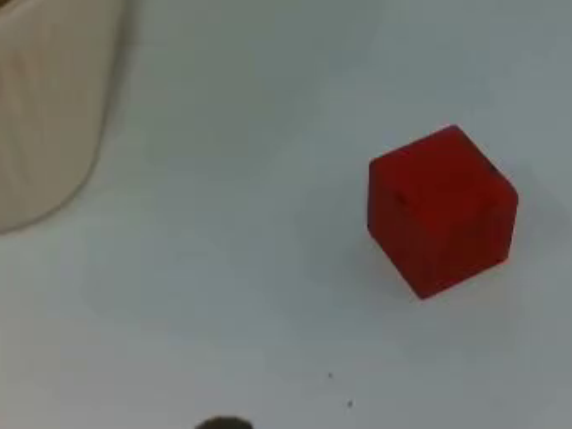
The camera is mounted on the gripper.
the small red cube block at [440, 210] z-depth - 44.6 cm
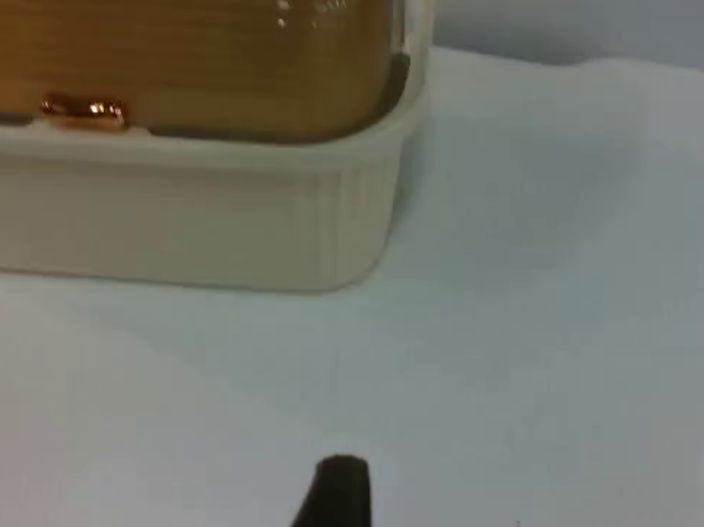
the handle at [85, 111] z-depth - 43.1 cm
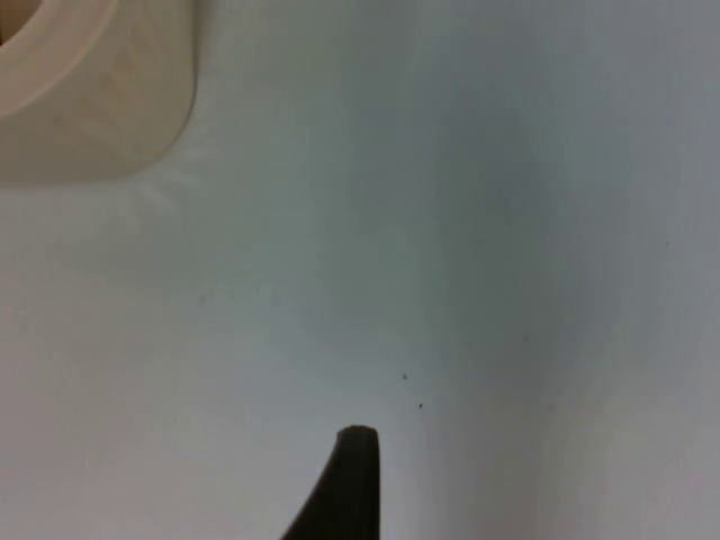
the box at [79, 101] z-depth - 25.8 cm
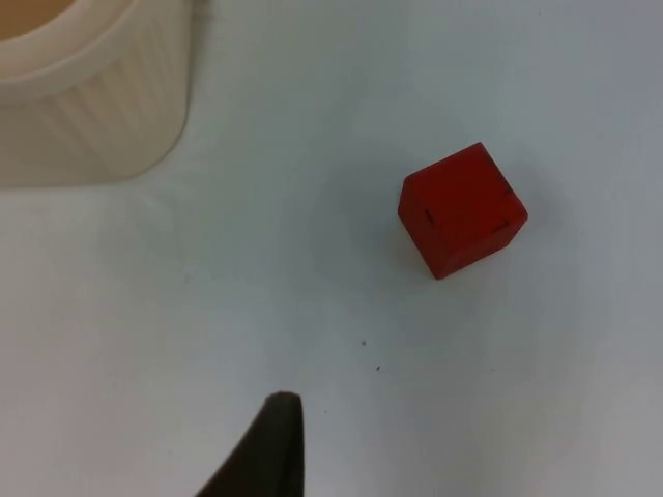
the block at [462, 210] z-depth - 33.7 cm
